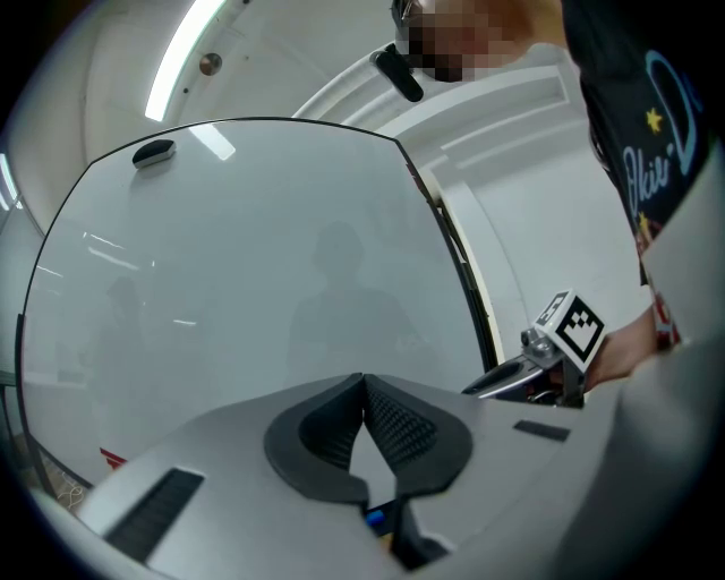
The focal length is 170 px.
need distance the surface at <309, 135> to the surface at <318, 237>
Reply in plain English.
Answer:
Close to 34.5 cm.
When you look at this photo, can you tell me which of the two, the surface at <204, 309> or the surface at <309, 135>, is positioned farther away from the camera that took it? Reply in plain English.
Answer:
The surface at <309, 135> is deeper.
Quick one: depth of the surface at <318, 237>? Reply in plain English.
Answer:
It's roughly 25.9 cm from the lens.
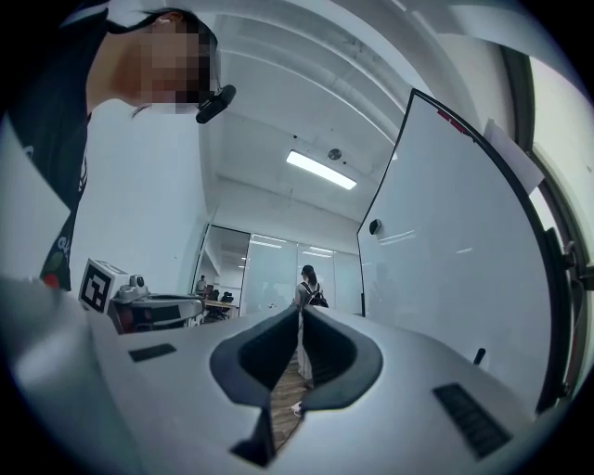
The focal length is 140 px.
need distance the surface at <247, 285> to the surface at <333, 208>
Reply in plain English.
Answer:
Close to 279.4 cm.
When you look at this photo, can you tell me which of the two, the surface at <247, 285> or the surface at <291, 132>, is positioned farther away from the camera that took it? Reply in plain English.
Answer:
The surface at <247, 285> is deeper.
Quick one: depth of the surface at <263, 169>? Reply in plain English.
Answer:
It's roughly 256.3 cm from the lens.
